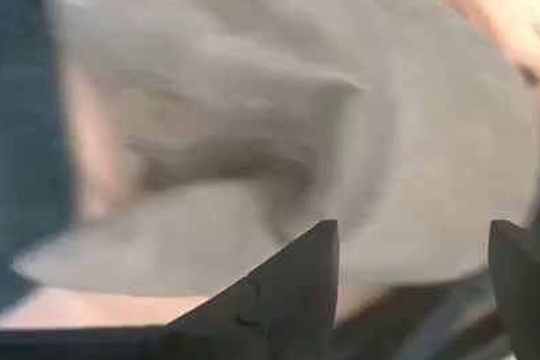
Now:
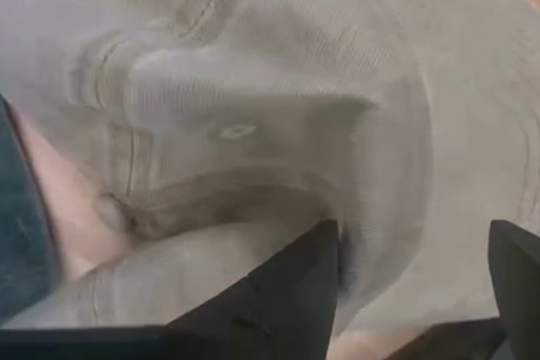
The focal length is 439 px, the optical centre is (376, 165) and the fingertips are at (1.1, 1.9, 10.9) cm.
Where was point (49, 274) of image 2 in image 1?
[68, 213]
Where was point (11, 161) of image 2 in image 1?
[51, 114]
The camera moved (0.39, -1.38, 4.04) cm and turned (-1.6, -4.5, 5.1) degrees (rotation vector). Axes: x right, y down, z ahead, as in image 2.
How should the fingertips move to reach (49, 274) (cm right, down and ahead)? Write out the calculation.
In image 1: (68, 213)
Lens distortion: small
Without the rotation = (68, 213) rotated by (1.6, 4.5, -5.1) degrees = (122, 223)
Shift in x = 122 - 49 = 73 px
Pixels from centre = 122 - 376 = -254 px
Depth = (focal length · move right - pixels from centre · move ahead) / shift = (439 · 0.39 - (-254) · 4.04) / 73 = (171.21 - (-1026.16)) / 73 = 1197.37 / 73 = 16.4 cm
Right of the camera ≈ -12.4 cm
Down from the camera ≈ 4.1 cm
Offset = (right, down, depth) - fingertips = (-12.4, 4.1, 16.4) - (1.1, 1.9, 10.9) = (-13.5, 2.2, 5.5) cm
Between the fingers? no
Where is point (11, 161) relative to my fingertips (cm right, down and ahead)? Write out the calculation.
In image 1: (51, 114)
Lens distortion: small
Without the rotation = (51, 114) rotated by (1.6, 4.5, -5.1) degrees = (97, 131)
Shift in x = 97 - 11 = 86 px
Pixels from centre = 97 - 376 = -279 px
Depth = (focal length · move right - pixels from centre · move ahead) / shift = (439 · 0.39 - (-279) · 4.04) / 86 = (171.21 - (-1127.16)) / 86 = 1298.37 / 86 = 15.1 cm
Right of the camera ≈ -12.7 cm
Down from the camera ≈ -0.1 cm
Offset = (right, down, depth) - fingertips = (-12.7, -0.1, 15.1) - (1.1, 1.9, 10.9) = (-13.8, -2.0, 4.2) cm
Between the fingers? no
